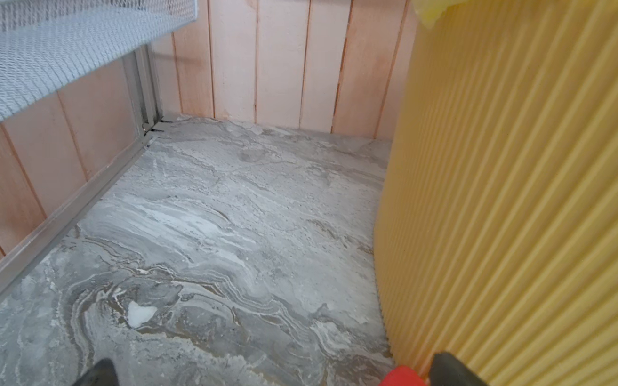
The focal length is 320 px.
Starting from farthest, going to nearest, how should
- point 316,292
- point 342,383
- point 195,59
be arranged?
point 195,59, point 316,292, point 342,383

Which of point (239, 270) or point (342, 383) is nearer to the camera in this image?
point (342, 383)

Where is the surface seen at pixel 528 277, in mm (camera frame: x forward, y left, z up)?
(121, -76, -28)

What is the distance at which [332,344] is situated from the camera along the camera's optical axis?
0.221 metres

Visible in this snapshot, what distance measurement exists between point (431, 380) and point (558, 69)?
0.291 feet

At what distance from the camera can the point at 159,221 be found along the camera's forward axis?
11.33 inches

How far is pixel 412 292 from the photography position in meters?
0.187

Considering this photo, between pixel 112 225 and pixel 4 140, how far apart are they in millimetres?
132

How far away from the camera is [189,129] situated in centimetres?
42.4

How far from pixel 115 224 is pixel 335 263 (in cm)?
20.4

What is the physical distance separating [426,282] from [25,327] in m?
0.259

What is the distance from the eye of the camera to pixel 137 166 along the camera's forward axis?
13.66 inches

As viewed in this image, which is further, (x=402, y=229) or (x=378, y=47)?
(x=378, y=47)

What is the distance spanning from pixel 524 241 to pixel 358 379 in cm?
13.7

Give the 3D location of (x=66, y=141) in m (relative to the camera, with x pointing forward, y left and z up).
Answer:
(0.343, 0.287, 0.056)

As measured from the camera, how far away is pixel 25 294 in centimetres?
21.4

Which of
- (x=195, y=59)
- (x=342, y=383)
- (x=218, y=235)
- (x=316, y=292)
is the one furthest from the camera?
(x=195, y=59)

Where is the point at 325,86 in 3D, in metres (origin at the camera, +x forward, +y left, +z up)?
(0.456, -0.020, 0.141)

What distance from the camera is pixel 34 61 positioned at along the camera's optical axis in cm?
15.5

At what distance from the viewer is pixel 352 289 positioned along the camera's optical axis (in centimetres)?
25.8

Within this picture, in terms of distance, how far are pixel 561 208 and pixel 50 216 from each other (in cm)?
43.8

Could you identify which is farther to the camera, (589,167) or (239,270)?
(239,270)

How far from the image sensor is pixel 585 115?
92 mm
